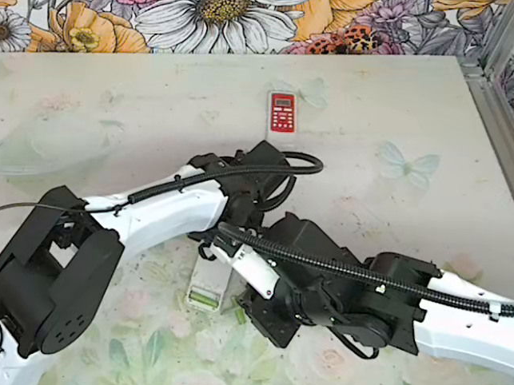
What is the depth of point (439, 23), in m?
1.218
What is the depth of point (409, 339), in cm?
54.6
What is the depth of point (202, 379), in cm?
84.9
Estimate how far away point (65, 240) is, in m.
0.590
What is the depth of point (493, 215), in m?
1.025
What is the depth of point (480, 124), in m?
1.151
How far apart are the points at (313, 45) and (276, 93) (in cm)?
15.0
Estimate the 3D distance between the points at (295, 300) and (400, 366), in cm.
30.4
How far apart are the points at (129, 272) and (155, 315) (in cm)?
8.0
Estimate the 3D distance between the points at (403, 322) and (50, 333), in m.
0.310
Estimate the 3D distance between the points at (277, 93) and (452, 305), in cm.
69.6
